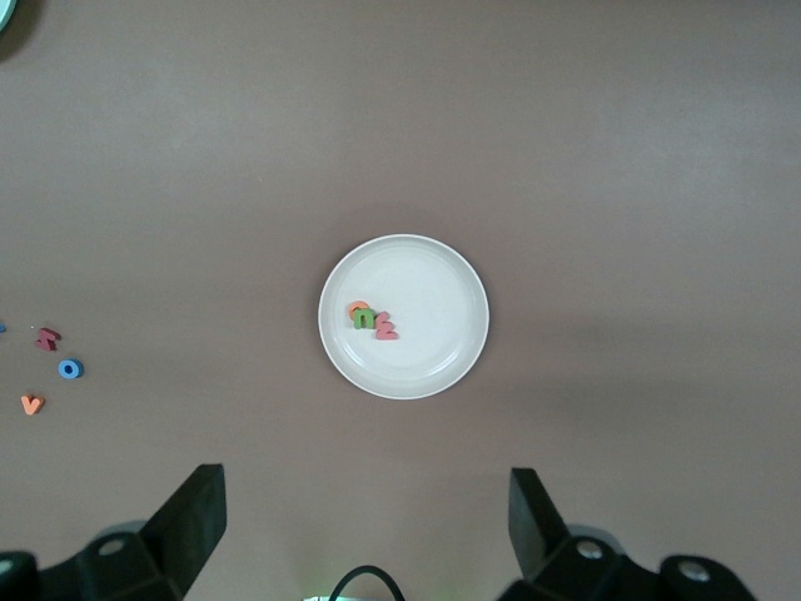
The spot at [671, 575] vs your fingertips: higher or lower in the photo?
In the photo, the spot at [671, 575] appears lower than the fingertips.
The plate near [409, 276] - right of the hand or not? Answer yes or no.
yes
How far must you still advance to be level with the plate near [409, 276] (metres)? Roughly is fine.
Something like 0.42 m.
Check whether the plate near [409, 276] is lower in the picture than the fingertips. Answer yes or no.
No.
